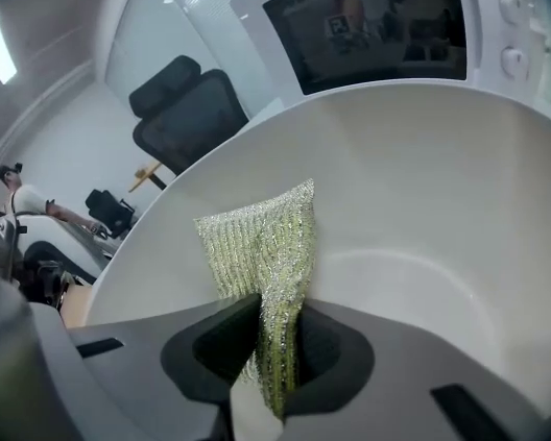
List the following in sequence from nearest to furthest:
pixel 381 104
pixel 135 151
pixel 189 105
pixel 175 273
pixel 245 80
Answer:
pixel 381 104, pixel 175 273, pixel 189 105, pixel 245 80, pixel 135 151

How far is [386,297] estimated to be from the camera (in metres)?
0.09

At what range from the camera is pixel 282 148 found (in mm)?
101

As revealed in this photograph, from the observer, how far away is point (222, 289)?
0.384 ft

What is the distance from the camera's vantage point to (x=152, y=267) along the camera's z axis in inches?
3.66

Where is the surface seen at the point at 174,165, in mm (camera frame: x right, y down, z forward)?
(-476, -260, 647)

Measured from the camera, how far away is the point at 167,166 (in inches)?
24.92

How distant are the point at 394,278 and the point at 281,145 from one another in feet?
0.39

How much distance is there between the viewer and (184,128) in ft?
1.99

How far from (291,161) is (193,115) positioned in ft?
2.54

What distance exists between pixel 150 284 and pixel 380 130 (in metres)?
0.18

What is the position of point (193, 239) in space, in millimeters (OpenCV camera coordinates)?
(-67, 16, 120)

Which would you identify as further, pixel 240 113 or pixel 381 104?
pixel 240 113

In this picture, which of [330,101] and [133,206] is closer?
[330,101]

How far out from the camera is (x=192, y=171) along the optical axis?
0.10 metres

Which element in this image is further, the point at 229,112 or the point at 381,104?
the point at 229,112

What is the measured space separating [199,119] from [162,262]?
77.6 centimetres

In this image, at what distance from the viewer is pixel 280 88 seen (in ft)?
0.76

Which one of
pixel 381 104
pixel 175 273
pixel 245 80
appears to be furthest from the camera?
pixel 245 80

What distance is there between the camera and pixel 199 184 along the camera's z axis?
102mm

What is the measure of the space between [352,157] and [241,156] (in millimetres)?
76

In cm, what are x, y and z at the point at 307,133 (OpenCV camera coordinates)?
(2.1, -5.7, 9.6)

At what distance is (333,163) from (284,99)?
235 millimetres
